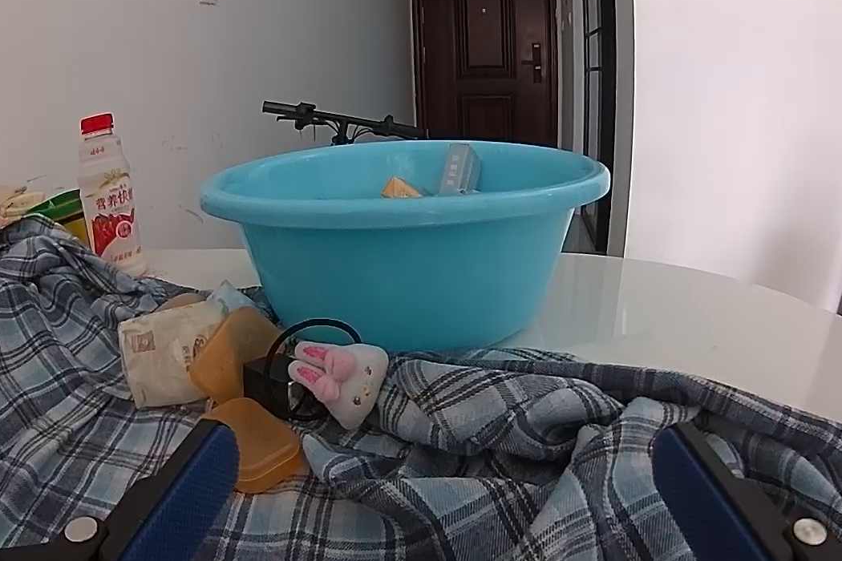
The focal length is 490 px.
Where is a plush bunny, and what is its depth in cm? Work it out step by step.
Pixel: (344, 375)
Endpoints: (293, 361), (378, 394)
Apparent span = √((378 - 293)² + (394 - 361)²) = 91 px
Real span ≈ 4.9 cm
Depth = focal length · real span / apparent span = 490 · 4.9 / 91 = 26.4 cm
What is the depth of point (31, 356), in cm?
27.1
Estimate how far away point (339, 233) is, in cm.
25.5
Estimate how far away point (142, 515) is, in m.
0.067
